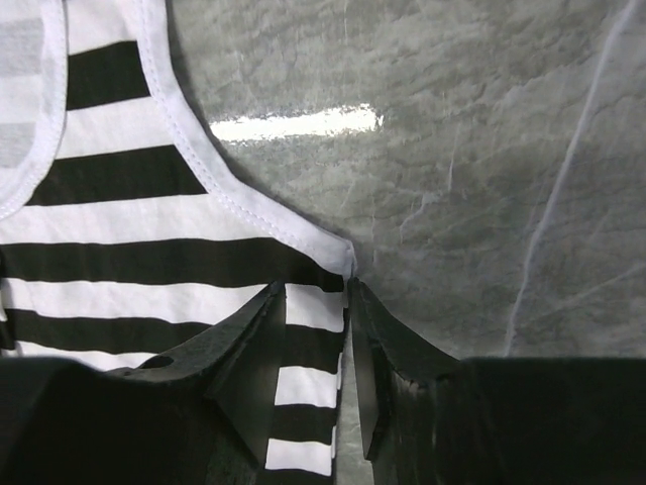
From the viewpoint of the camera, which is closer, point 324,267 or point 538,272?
point 538,272

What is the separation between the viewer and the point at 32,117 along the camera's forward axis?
0.560ft

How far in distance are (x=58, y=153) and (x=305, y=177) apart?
0.116m

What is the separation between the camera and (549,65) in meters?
0.111

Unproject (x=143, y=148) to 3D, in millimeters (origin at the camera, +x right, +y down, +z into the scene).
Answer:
(-75, -37, 159)

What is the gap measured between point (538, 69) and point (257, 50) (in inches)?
3.48

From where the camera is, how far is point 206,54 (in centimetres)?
13.9

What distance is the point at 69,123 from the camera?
0.545 ft

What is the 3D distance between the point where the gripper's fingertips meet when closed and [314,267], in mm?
9

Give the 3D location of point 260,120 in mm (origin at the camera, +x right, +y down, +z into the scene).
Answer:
(-25, -43, 141)

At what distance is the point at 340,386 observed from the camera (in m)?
0.169

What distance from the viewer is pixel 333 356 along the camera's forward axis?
0.532ft

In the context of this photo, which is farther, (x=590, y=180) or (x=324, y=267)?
(x=324, y=267)

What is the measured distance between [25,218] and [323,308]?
15.4 centimetres

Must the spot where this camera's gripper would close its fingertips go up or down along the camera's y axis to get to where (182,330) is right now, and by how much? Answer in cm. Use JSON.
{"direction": "down", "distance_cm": 2.3}

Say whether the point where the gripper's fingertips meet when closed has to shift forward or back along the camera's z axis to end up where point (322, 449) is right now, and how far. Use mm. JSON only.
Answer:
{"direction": "forward", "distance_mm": 30}

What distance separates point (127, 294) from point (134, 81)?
9.6 cm

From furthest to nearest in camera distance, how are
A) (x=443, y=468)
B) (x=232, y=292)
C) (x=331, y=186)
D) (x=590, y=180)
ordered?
(x=232, y=292)
(x=331, y=186)
(x=590, y=180)
(x=443, y=468)

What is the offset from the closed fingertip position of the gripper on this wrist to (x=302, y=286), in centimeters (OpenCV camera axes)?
(-0.6, 0.0, 0.8)

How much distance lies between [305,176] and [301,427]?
0.374 ft

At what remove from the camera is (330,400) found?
6.68 inches

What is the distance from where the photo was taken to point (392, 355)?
0.079 metres

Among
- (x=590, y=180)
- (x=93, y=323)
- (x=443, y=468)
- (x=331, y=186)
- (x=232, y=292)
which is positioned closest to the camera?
(x=443, y=468)

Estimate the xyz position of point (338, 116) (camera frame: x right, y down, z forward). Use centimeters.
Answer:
(0.3, -4.2, 13.3)

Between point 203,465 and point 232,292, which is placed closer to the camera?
point 203,465

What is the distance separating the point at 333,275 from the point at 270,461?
10.7 cm

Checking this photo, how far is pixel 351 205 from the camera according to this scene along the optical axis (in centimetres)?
14.2
